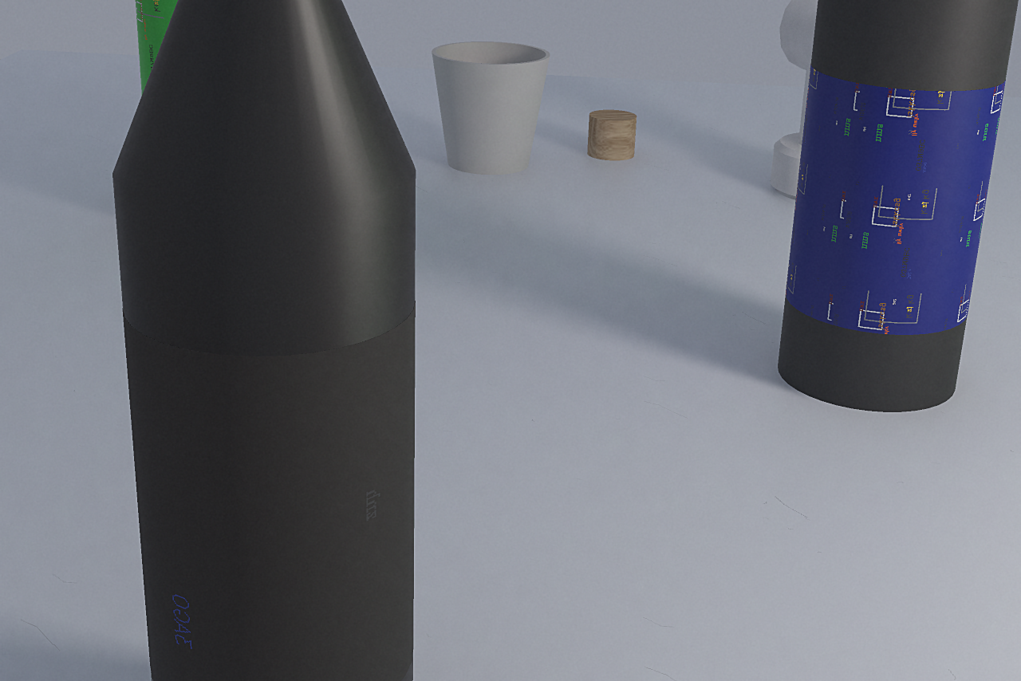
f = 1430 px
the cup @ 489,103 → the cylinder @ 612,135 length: 4.6 inches.
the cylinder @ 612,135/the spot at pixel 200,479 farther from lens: The cylinder @ 612,135.
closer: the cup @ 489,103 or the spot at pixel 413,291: The spot at pixel 413,291.
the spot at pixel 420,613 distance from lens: 20.2 inches.
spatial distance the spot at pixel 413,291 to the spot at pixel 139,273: 2.8 inches.
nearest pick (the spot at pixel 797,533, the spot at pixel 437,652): The spot at pixel 437,652.
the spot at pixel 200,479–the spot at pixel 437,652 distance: 6.3 inches.
